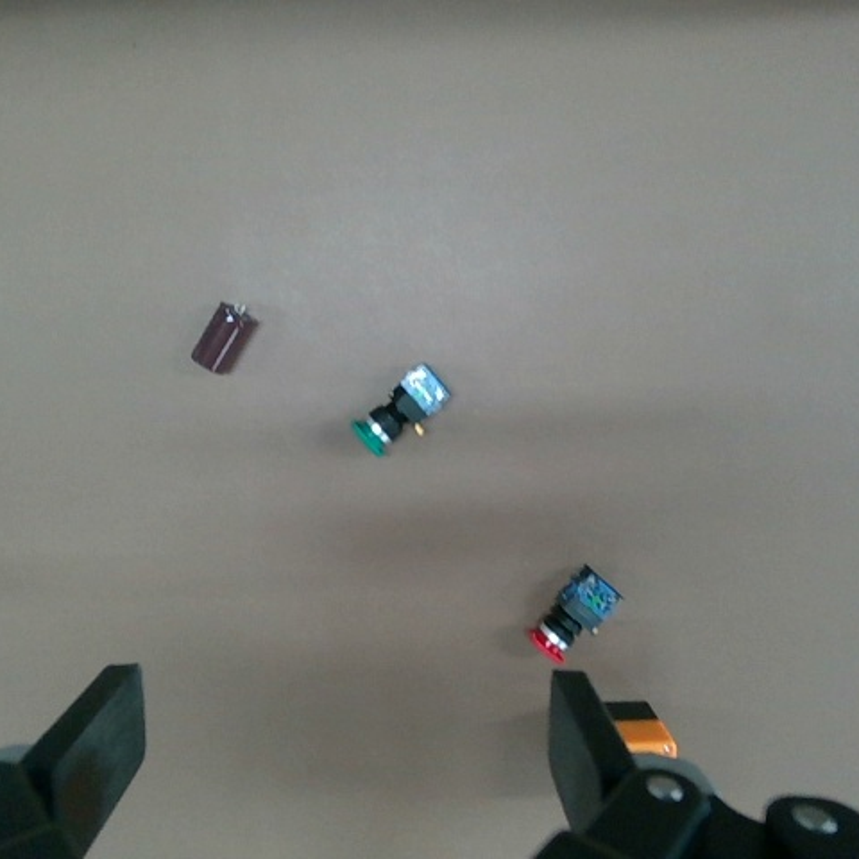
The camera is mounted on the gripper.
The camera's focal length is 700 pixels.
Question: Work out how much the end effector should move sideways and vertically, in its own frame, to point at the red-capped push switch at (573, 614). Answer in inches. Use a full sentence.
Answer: To center the red-capped push switch at (573, 614) on the tool axis, the gripper moves 6.2 inches right and 5.3 inches down.

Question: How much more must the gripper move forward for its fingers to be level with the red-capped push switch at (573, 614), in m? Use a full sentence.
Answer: Only counting the approach direction, the red-capped push switch at (573, 614) is forward of the fingertip plane by 0.385 meters.

